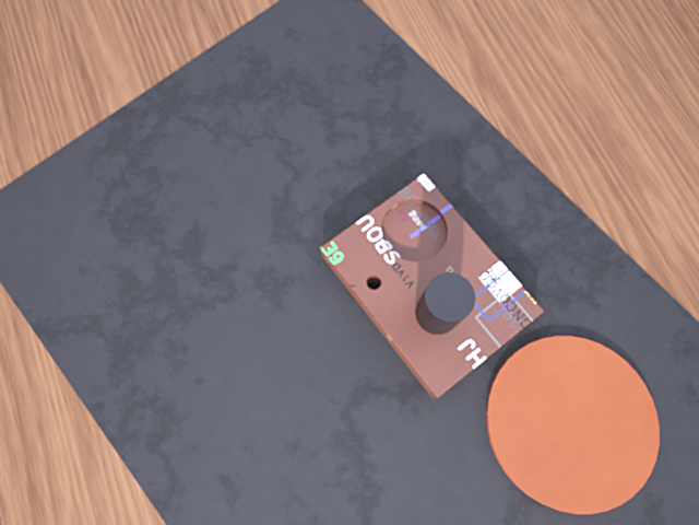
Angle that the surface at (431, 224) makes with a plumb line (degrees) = 90
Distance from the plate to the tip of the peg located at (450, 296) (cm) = 4
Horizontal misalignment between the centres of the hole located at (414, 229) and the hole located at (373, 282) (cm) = 4
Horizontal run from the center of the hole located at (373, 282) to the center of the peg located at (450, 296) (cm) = 4
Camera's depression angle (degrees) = 74
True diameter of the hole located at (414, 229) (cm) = 4
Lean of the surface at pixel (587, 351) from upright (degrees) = 90
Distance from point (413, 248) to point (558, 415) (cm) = 12
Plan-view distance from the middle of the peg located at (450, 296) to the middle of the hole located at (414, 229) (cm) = 5
